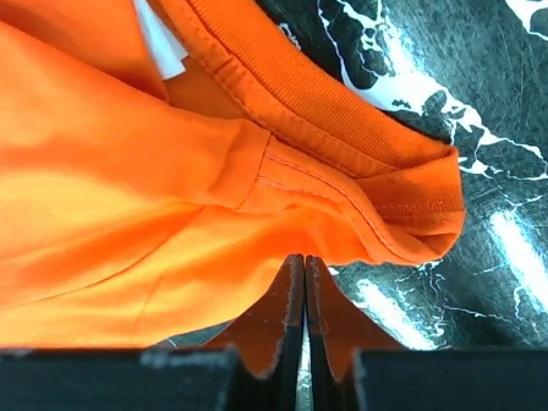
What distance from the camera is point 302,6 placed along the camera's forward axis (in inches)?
5.82

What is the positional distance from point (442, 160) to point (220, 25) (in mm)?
88

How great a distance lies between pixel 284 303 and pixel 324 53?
0.09 metres

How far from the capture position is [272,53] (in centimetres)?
15.3

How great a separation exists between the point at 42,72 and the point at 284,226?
94mm

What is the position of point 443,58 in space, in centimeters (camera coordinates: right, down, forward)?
(5.6, -4.8, 15.3)

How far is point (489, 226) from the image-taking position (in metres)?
0.19

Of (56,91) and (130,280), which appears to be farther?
(130,280)

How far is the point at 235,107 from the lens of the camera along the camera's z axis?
0.529ft

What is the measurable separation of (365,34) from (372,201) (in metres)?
0.06

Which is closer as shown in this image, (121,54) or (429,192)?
(121,54)

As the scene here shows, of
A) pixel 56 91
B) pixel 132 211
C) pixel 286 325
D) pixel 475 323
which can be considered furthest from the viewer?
pixel 475 323

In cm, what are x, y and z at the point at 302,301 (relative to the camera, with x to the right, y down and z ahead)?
(0.7, 2.1, 10.7)

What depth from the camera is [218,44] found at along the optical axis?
15.1 cm

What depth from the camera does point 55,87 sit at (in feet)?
0.48

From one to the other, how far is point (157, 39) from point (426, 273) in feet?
0.47

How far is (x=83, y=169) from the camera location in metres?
0.16

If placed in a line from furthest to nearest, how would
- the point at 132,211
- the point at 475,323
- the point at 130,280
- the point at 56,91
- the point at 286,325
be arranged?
1. the point at 475,323
2. the point at 130,280
3. the point at 132,211
4. the point at 56,91
5. the point at 286,325

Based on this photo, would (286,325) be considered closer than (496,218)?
Yes

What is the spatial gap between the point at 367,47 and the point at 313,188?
0.163 feet

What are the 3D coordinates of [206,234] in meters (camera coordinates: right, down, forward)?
(-0.025, 0.011, 0.180)

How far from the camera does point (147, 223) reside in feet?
0.58

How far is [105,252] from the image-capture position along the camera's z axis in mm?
182
